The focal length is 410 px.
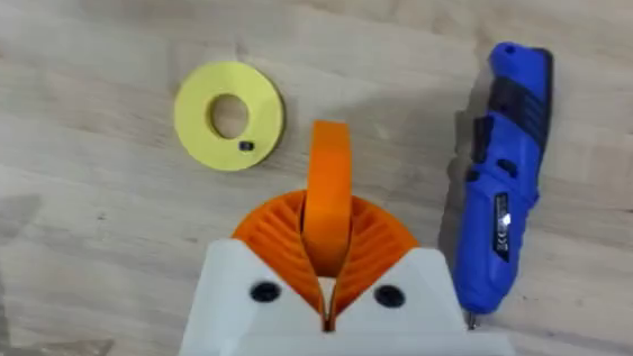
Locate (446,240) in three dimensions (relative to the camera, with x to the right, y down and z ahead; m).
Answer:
(0.112, 0.054, 0.354)

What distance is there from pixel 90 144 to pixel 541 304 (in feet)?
1.37

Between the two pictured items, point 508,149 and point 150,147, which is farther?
point 150,147

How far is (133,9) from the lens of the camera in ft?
1.12

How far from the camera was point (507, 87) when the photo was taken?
0.997ft

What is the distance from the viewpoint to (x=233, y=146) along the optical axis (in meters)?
0.34

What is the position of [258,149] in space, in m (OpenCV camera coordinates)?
(-0.048, -0.023, 0.338)

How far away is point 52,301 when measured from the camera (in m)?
0.38

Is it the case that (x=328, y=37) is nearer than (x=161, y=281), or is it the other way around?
(x=328, y=37)

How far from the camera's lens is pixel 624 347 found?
35.4cm

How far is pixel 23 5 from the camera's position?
1.140 ft

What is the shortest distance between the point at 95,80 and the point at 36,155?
89 millimetres

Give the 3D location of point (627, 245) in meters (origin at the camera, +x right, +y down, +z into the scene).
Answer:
(0.260, 0.057, 0.345)

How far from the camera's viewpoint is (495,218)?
30.6 centimetres

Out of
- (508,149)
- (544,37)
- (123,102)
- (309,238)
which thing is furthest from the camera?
(123,102)

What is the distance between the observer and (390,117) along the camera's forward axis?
13.53 inches

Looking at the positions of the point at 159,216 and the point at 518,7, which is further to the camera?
the point at 159,216

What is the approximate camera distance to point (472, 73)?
1.099ft

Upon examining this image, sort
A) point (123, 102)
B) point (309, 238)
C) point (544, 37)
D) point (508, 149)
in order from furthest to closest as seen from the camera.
point (123, 102)
point (544, 37)
point (508, 149)
point (309, 238)

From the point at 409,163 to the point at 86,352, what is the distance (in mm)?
348

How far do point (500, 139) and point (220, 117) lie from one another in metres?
0.22

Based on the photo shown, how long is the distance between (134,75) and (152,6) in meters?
0.06

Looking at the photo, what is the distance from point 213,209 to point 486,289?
0.23 m
